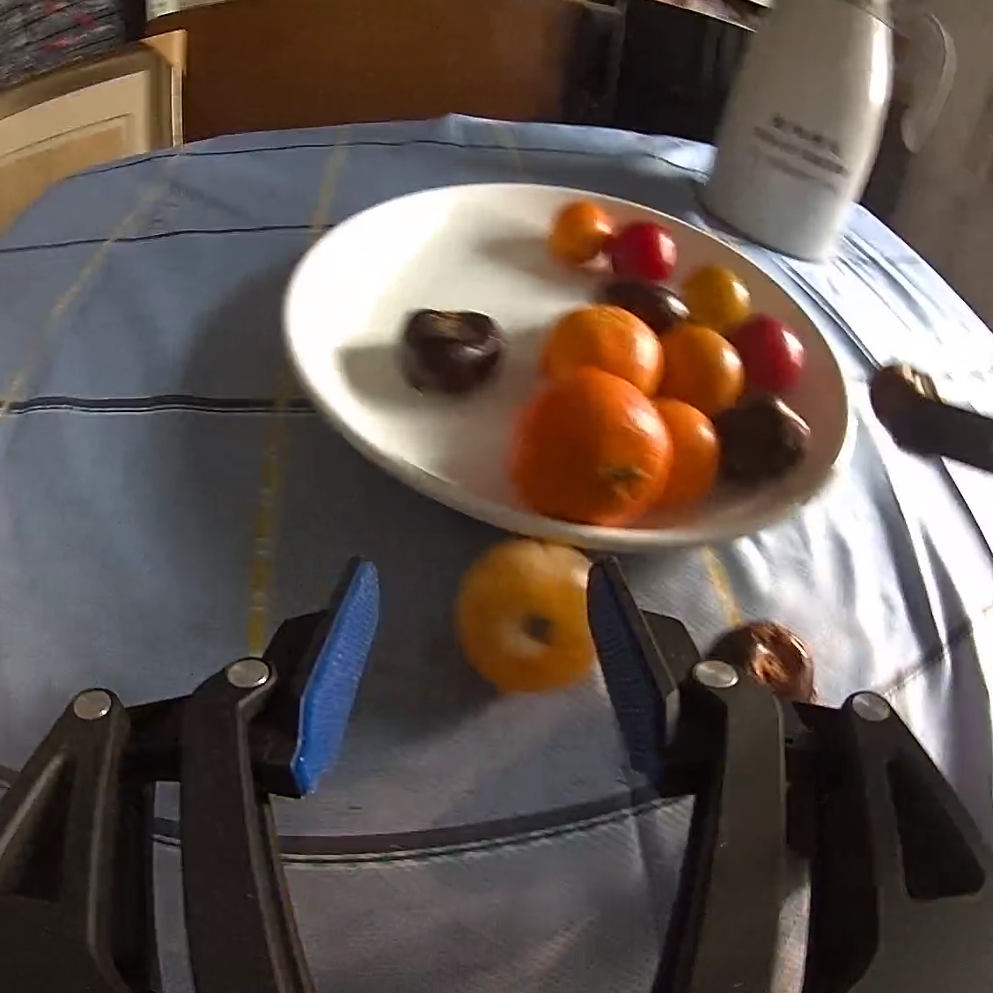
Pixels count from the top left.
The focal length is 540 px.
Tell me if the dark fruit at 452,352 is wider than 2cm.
Yes.
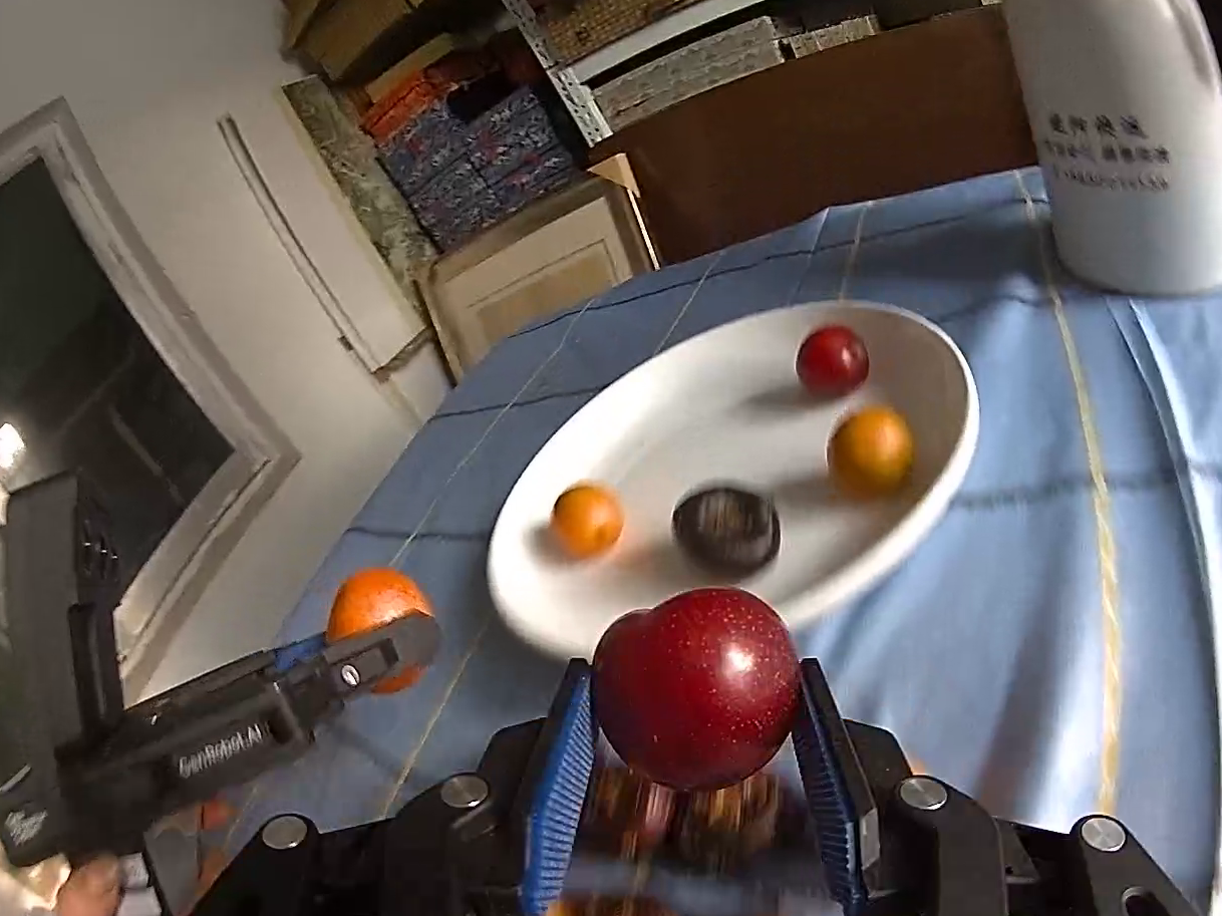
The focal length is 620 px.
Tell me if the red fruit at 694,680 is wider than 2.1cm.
Yes.
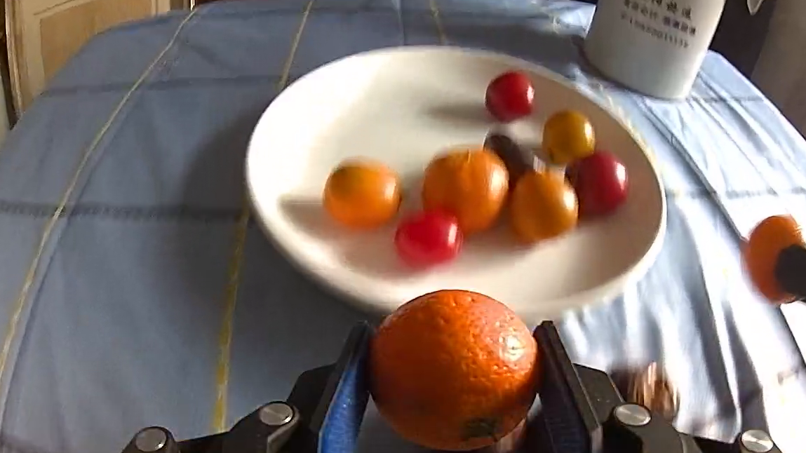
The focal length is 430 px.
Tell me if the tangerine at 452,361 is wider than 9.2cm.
No.
